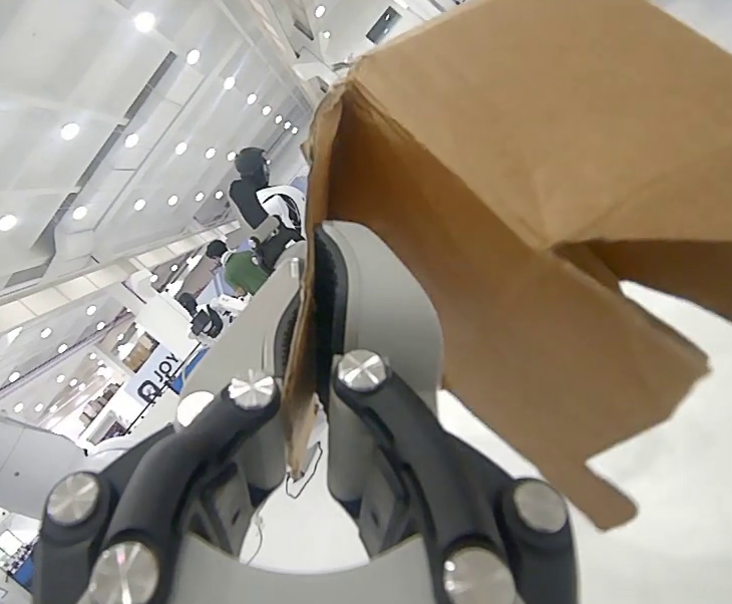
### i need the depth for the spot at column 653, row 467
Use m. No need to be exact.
0.39 m

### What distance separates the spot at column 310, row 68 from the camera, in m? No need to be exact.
6.14 m

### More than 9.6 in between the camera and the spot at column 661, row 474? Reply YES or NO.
YES

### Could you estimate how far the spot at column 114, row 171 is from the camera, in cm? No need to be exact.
576 cm

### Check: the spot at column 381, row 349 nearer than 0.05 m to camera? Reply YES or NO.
NO

